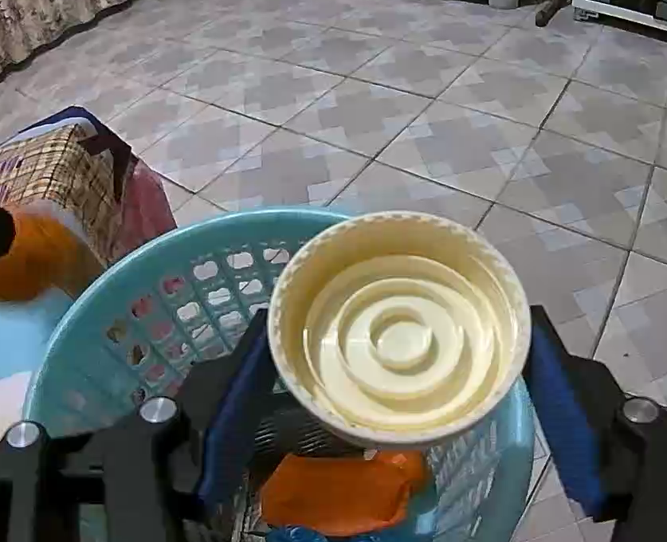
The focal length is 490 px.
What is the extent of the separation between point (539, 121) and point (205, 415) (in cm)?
123.9

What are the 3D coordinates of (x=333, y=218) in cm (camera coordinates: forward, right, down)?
(27.3, 0.0, -2.9)

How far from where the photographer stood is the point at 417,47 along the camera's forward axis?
1.48 m

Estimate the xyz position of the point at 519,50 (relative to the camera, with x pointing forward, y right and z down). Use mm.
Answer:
(1381, 592, -700)

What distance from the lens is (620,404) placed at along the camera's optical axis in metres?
0.07

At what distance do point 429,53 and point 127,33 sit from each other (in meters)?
1.51

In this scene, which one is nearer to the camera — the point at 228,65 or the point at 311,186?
the point at 311,186

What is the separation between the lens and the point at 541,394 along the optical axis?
95 mm

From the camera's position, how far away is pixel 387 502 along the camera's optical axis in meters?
0.31

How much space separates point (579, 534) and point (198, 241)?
23.05 inches

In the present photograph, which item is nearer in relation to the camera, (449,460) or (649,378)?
(449,460)

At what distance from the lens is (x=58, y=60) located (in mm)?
1980

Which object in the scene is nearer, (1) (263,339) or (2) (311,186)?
(1) (263,339)

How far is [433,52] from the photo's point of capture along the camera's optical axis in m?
1.44

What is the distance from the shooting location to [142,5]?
2340mm

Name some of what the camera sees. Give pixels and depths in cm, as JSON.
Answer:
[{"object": "cream ribbed plastic lid", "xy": [400, 341], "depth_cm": 11.6}]

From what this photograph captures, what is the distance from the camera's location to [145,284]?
283mm

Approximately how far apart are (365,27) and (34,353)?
1683 millimetres
